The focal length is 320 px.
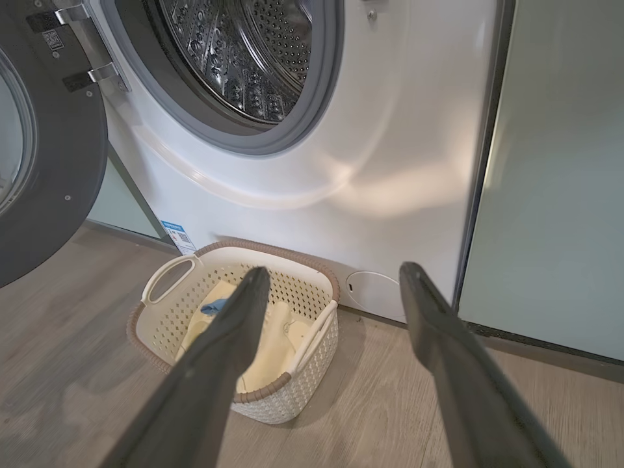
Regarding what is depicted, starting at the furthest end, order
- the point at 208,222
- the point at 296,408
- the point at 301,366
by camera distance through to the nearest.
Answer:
the point at 208,222 → the point at 296,408 → the point at 301,366

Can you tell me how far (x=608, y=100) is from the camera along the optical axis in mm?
210

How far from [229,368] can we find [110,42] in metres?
0.528

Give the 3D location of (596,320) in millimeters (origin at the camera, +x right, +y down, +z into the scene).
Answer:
(331, 101, 339)

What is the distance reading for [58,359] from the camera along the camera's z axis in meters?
0.664

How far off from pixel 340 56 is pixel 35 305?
0.945m

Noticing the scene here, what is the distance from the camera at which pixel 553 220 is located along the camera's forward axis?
0.947 feet

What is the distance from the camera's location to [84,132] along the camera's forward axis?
459mm

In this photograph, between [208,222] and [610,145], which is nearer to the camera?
[610,145]

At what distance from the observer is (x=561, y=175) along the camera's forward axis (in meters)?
0.260

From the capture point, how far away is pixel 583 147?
0.238 metres

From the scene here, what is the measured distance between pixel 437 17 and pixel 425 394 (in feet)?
1.525

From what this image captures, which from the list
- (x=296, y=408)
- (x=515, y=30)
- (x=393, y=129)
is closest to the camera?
(x=515, y=30)

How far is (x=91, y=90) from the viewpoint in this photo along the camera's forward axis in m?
0.450

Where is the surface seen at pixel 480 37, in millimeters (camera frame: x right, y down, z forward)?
(126, -148, 226)

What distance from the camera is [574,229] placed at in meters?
0.284

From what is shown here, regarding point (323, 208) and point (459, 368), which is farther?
point (323, 208)

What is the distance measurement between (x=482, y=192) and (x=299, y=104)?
21.9 cm

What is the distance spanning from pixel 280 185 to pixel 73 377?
551mm

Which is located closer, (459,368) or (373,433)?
(459,368)

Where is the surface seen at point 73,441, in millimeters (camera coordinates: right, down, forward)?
(-380, 331, 513)

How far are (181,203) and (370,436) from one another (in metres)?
0.495

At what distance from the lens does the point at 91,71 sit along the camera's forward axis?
44.3 cm
